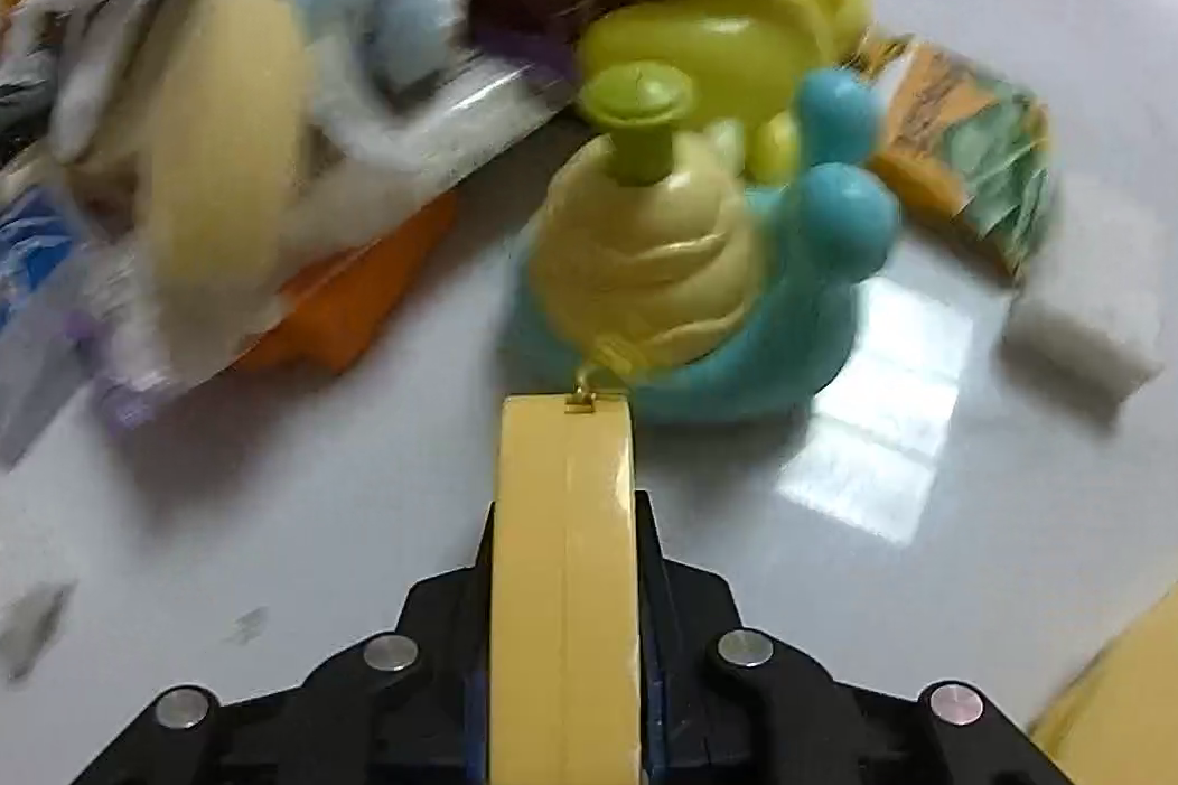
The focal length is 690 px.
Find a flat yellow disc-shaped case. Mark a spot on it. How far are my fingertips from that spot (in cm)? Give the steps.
Where the fingertips would meet: pixel (575, 547), depth ≈ 12.9 cm
Flat yellow disc-shaped case: pixel (564, 609), depth ≈ 8.0 cm
Ahead = object depth - fingertip depth = 8.0 - 12.9 = -4.9 cm
Right of the fingertips ≈ -0.2 cm
Down from the fingertips ≈ -0.6 cm
Straight-line distance = sqrt(ahead^2 + right^2 + down^2) = sqrt((-4.9)^2 + (-0.2)^2 + (-0.6)^2) = 4.9 cm
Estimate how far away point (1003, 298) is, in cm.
13.9
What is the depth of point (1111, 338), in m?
0.114
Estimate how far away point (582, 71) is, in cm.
14.8
